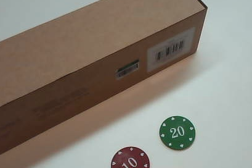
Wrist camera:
### Planning a pinch grasp on the green chip at [177, 133]: how wide is it? Write numbers in words.
Four centimetres

### Quick one: depth of the green chip at [177, 133]? Write numbers in words.
Thirty centimetres

